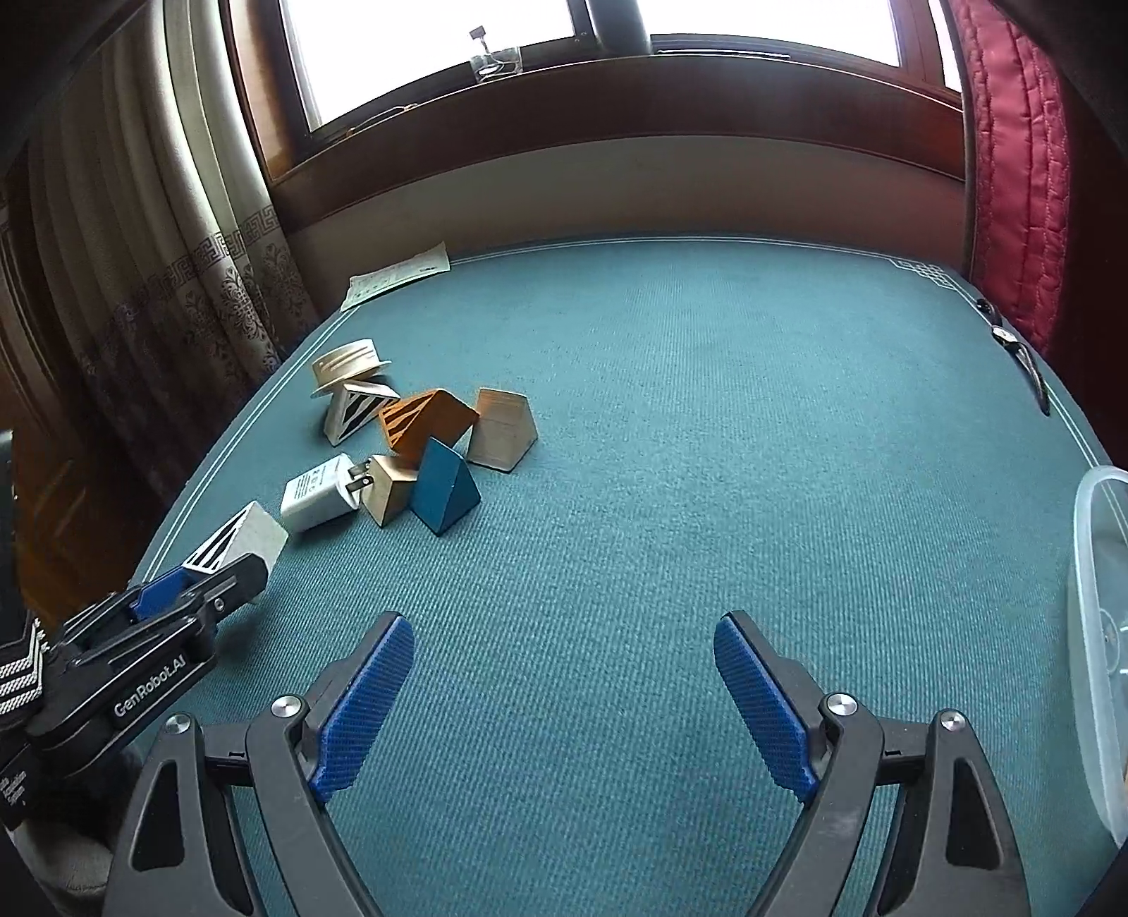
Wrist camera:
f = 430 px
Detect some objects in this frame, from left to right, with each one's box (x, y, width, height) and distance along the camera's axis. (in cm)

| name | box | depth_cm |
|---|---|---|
| white power adapter | [281, 454, 91, 79] | 19.9 |
| cream round spool | [311, 339, 79, 59] | 26.6 |
| small wooden block | [324, 381, 74, 65] | 25.7 |
| small wooden block | [362, 455, 56, 72] | 20.2 |
| small wooden block | [379, 389, 99, 78] | 20.2 |
| blue triangular block | [410, 438, 71, 97] | 19.3 |
| small wooden block | [466, 388, 72, 85] | 21.4 |

